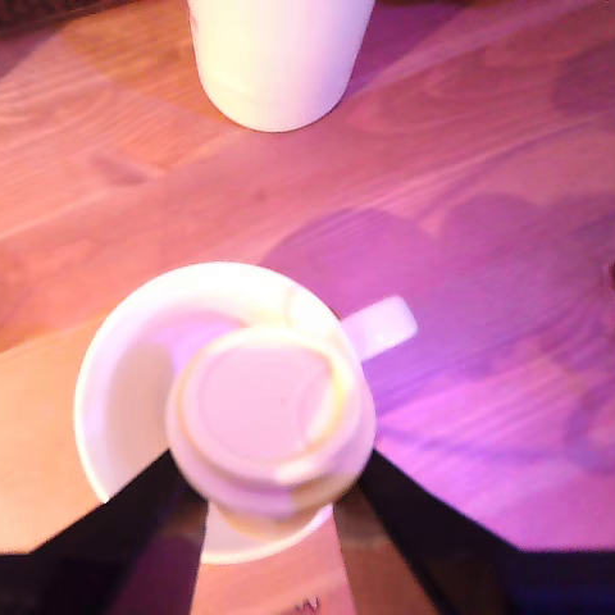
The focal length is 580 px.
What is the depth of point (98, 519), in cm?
9.1
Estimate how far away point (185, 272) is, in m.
0.17
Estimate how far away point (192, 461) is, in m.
0.09
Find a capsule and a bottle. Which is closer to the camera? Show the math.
Capsule: pixel (269, 419), depth: about 9.1 cm
Bottle: pixel (277, 58), depth: about 20.4 cm
Depths: 9.1 < 20.4
Closer to the camera: capsule
